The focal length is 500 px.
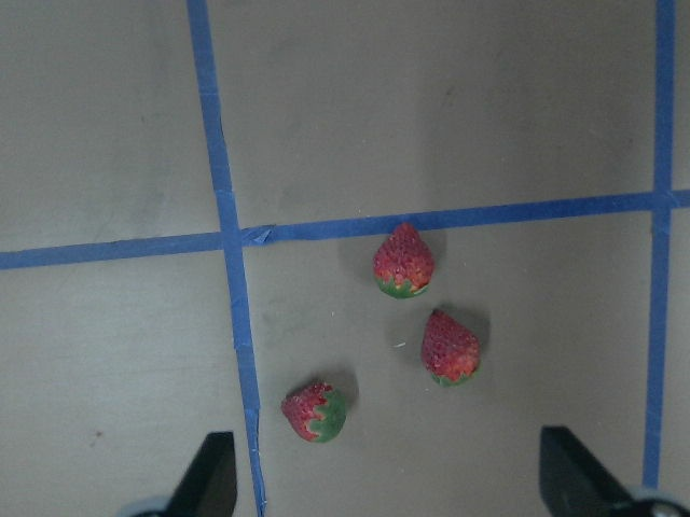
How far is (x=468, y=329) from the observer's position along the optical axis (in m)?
0.285

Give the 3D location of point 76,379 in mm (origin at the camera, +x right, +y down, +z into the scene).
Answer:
(-156, 69, 287)

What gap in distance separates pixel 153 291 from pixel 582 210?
23.9cm

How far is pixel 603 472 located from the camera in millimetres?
118

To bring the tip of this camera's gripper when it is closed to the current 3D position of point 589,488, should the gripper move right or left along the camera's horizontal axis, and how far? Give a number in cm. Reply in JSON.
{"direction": "right", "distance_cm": 4.4}

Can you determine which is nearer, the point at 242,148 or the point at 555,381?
the point at 242,148

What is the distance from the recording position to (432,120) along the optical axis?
0.261 m

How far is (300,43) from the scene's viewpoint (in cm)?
25.3

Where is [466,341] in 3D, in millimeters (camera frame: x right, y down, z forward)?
(62, 43, 260)

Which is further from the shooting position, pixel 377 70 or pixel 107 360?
pixel 107 360

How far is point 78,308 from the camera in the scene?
0.279m

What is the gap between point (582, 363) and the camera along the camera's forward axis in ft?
0.948

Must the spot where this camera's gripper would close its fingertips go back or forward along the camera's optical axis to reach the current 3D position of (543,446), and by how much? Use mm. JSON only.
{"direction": "back", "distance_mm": 19}

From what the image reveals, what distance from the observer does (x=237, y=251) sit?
0.897 ft

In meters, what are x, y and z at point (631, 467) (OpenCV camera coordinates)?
(0.173, 0.127, 0.303)

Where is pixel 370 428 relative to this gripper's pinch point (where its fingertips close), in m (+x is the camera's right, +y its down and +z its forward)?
(0.002, 0.042, 0.136)

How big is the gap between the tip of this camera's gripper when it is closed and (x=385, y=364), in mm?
129

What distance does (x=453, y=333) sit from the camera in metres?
0.262

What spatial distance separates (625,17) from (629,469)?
0.257m

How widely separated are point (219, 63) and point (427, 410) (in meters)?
0.224

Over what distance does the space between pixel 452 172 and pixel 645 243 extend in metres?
0.115

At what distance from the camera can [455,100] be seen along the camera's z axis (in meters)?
0.259

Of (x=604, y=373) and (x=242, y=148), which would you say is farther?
(x=604, y=373)

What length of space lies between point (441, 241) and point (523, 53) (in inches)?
4.13

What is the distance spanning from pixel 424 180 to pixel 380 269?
56mm
